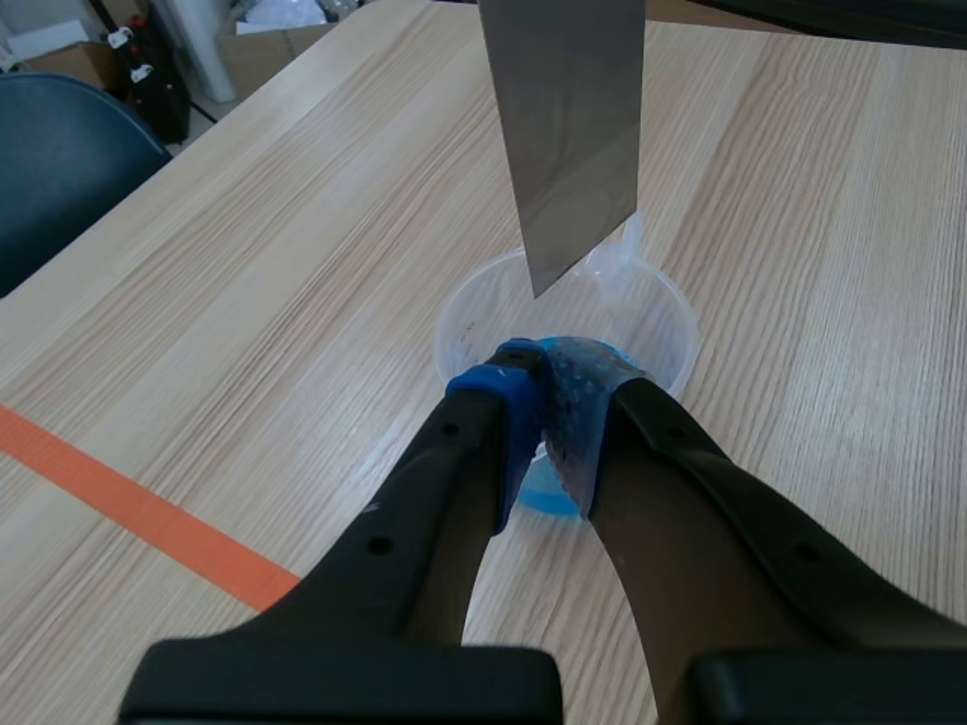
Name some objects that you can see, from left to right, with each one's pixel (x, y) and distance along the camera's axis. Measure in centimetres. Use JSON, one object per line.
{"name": "dark blue chair", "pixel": [71, 151], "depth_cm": 47.0}
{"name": "cardboard box", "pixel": [97, 65], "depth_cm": 174.8}
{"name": "cardboard box", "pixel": [251, 61], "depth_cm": 193.3}
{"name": "orange tape strip", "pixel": [256, 580], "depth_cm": 26.4}
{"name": "blue plastic object", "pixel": [525, 396], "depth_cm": 11.5}
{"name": "metal blade", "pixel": [567, 74], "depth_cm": 12.8}
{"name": "clear plastic cup", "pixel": [612, 296], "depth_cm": 25.0}

